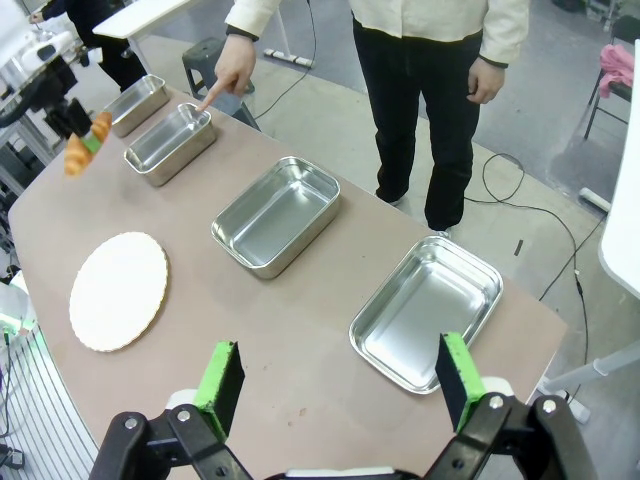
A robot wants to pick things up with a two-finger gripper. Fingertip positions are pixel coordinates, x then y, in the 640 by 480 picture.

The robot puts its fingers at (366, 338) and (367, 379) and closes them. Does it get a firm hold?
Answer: No

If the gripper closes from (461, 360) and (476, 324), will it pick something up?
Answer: No

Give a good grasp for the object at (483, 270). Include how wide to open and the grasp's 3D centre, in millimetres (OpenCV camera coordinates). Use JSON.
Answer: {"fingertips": [[378, 275], [406, 297]], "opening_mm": 48, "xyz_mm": [94, 51, 464]}

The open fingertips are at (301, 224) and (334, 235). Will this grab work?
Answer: Yes

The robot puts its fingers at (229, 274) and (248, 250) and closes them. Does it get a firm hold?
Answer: Yes

